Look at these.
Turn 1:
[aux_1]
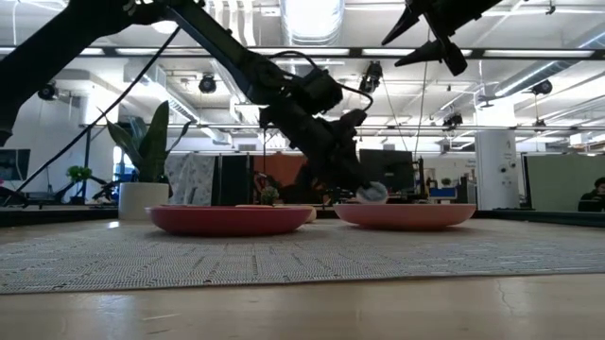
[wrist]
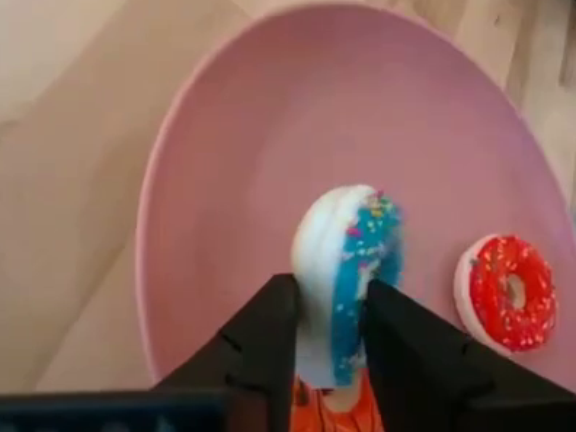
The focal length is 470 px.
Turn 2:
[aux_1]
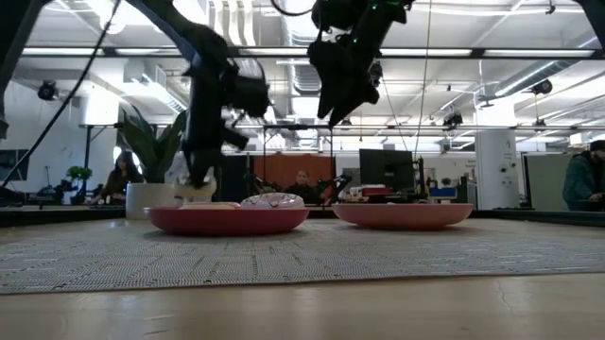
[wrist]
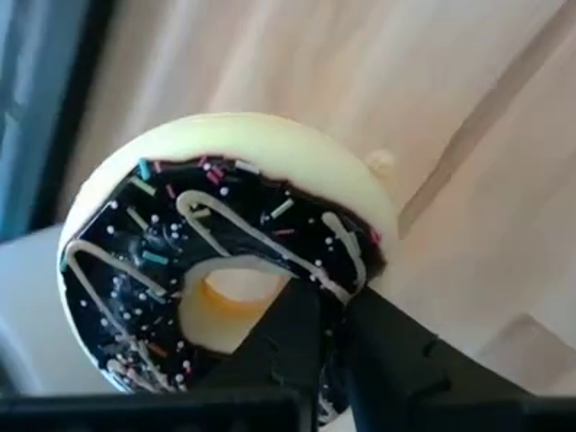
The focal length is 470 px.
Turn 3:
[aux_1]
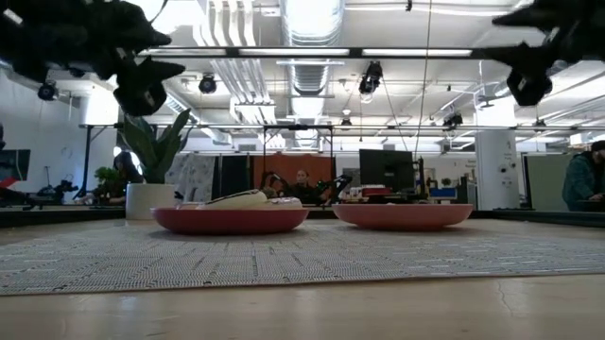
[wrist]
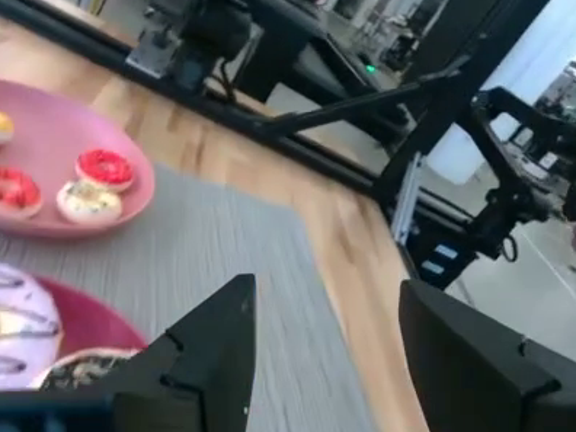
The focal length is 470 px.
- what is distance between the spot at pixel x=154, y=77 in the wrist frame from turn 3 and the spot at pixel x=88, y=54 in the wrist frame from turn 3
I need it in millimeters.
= 90
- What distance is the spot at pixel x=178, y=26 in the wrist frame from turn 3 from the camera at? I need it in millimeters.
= 617
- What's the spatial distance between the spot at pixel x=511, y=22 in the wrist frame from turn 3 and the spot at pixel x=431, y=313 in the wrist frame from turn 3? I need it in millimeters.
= 663
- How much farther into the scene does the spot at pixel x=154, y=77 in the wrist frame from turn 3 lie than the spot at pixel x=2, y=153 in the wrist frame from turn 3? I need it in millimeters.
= 266
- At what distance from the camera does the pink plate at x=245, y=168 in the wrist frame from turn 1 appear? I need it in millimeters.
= 155
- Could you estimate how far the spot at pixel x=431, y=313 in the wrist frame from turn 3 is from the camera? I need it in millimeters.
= 88
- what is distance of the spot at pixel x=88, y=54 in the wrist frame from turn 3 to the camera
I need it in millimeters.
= 627
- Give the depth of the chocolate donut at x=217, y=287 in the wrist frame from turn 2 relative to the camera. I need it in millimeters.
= 120
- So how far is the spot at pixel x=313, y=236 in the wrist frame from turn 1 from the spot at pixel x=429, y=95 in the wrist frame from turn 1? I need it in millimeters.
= 125
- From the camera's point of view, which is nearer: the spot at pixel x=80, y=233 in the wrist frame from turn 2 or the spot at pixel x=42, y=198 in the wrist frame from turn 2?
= spot at pixel x=80, y=233 in the wrist frame from turn 2
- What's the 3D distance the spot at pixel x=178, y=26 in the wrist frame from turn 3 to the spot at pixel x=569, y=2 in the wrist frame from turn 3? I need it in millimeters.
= 3522
